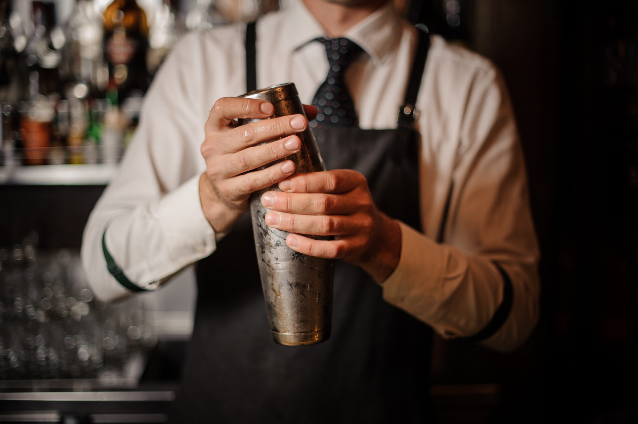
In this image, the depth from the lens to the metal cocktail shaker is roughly 573 millimetres.
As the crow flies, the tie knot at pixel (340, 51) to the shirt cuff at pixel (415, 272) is 343 millimetres.
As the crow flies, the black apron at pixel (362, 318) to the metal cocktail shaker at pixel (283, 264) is 324 millimetres.
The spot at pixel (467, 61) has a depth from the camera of 899 millimetres.
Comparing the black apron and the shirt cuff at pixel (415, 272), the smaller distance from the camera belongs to the shirt cuff.
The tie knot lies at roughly 848 millimetres from the camera.
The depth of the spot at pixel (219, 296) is 865 millimetres.
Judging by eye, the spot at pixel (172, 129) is 863 millimetres from the camera.
